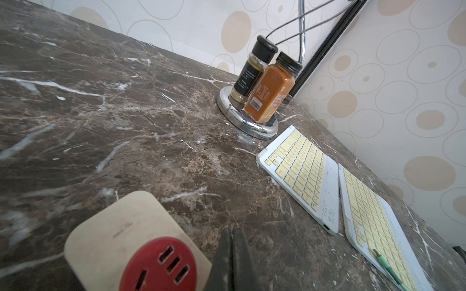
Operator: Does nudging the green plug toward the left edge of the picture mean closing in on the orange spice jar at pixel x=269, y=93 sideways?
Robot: Yes
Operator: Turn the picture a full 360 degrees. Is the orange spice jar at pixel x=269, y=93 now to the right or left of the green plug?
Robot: Left
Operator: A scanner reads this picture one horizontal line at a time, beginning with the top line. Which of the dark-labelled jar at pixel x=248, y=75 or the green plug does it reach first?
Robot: The dark-labelled jar
